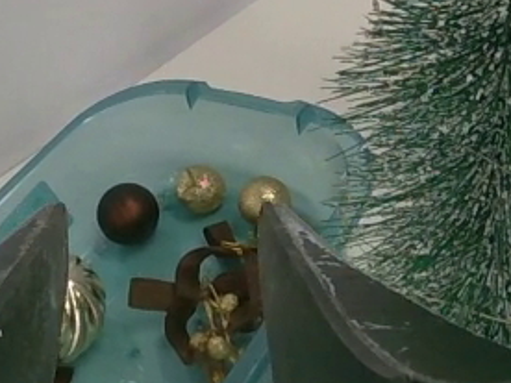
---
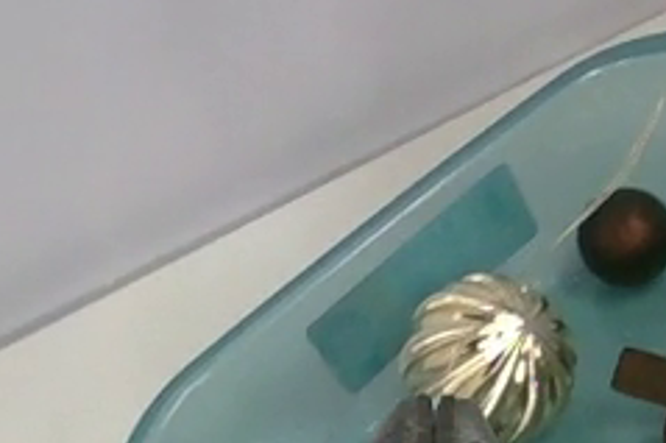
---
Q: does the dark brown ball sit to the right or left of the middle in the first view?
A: Left.
